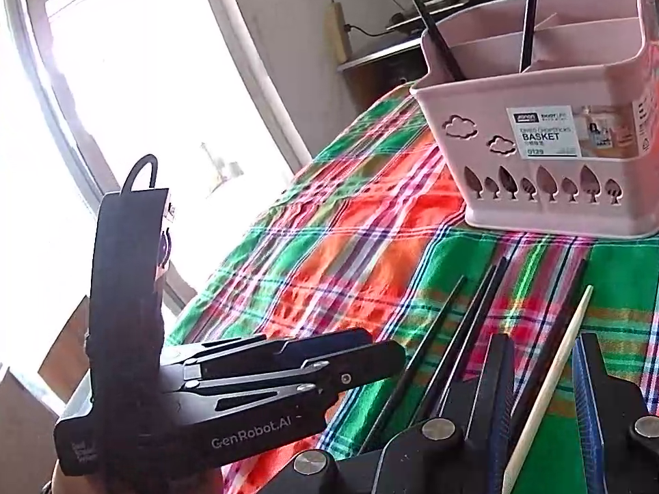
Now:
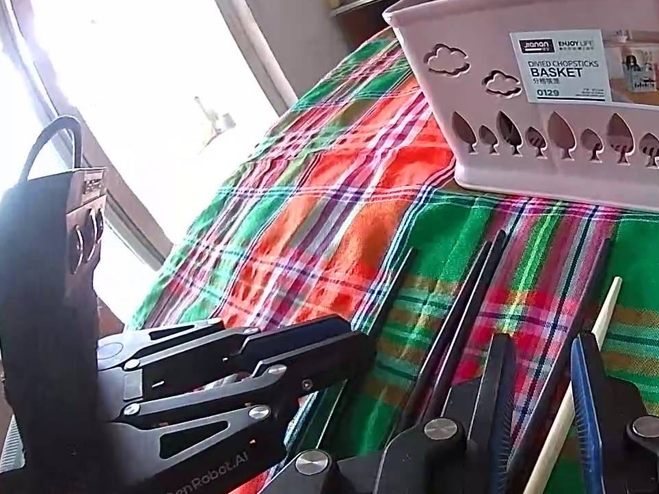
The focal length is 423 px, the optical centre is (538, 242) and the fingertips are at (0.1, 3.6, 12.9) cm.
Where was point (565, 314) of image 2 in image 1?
[551, 314]
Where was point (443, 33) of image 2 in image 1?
[456, 107]
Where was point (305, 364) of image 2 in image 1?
[345, 361]
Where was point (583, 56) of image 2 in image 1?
[559, 124]
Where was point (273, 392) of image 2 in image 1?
[318, 377]
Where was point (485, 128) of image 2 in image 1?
[489, 179]
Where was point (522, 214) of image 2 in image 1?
[519, 245]
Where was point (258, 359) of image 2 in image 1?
[303, 358]
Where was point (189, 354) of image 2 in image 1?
[241, 354]
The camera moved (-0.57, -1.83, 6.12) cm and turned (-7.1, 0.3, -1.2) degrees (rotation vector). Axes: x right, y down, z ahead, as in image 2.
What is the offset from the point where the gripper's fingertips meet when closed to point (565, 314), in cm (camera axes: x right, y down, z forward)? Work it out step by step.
In image 1: (551, 314)
Lens distortion: small
Corrected for the turn = (551, 314) rotated by (7.1, -0.3, 1.2) degrees = (548, 261)
Parallax in y = 261 - 314 = -53 px
Pixels from centre = 261 - 242 = 19 px
Depth = (focal length * move down - pixels from centre * move ahead) / parallax = (423 * (-1.83) - 19 * 6.12) / (-53) = (-774.09 - 116.28) / (-53) = -890.37 / (-53) = 16.8 cm
Right of the camera = (x - centre x) * depth / focal length = (565 - 538) * 16.8 / 423 = 1.1 cm
Down from the camera = (y - centre y) * depth / focal length = (314 - 242) * 16.8 / 423 = 2.9 cm
From the fingertips = (right, down, depth) - fingertips = (1.1, 2.9, 16.8) - (0.1, 3.6, 12.9) = (1.0, -0.7, 3.9) cm
Would closing now pinch that exact spot? no
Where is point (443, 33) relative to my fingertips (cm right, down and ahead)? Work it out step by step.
In image 1: (456, 107)
Lens distortion: too large to triangulate
Depth ~ 16.6 cm
Right of the camera ~ -4.2 cm
Down from the camera ~ -9.2 cm
From the fingertips = (right, down, depth) - fingertips = (-4.2, -9.2, 16.6) - (0.1, 3.6, 12.9) = (-4.3, -12.8, 3.7) cm
Would closing now pinch that exact spot? no
